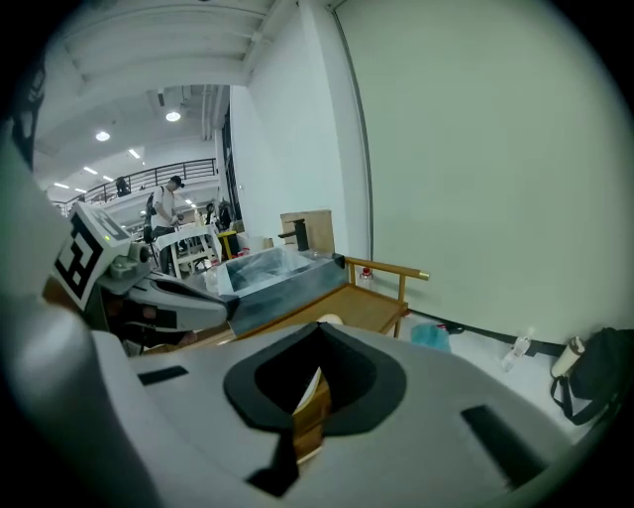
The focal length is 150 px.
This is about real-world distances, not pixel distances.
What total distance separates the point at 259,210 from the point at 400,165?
1.513m

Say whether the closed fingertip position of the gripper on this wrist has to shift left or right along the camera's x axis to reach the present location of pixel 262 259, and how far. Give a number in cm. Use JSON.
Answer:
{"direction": "left", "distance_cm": 35.2}

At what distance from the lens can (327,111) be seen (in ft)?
1.760

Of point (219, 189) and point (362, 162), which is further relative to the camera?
point (219, 189)

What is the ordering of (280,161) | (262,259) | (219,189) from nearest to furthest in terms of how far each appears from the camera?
1. (262,259)
2. (280,161)
3. (219,189)

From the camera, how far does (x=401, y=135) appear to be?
0.495 metres

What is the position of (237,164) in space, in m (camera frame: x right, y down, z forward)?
(-1.343, -1.359, 2.077)

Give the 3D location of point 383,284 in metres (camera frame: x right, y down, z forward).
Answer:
(0.344, 0.197, 0.750)

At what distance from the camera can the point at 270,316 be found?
1.589 feet

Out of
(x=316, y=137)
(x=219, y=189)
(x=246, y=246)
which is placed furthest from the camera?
(x=219, y=189)

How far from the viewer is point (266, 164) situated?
1186 mm

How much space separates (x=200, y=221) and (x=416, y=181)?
220.9cm

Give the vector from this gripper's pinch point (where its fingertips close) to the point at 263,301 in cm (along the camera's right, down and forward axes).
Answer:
(-17.9, 12.3, 35.2)

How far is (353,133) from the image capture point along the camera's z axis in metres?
0.594

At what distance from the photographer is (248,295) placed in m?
0.425

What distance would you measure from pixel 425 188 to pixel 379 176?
21.7 cm

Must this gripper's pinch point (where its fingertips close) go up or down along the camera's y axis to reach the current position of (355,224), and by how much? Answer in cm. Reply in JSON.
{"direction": "up", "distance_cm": 15.9}

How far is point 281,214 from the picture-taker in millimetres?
1159

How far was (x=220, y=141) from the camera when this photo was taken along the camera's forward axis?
4.619m

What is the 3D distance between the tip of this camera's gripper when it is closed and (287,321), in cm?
45.7

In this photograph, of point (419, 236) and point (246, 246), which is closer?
point (419, 236)

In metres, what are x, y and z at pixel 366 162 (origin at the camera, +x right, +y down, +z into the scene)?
(0.225, -0.412, 0.649)

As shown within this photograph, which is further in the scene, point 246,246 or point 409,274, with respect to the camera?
point 246,246

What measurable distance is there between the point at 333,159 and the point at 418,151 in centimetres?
35.8

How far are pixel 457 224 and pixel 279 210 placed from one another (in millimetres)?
1146

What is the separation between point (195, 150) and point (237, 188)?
18.119 feet

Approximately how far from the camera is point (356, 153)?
0.621 metres
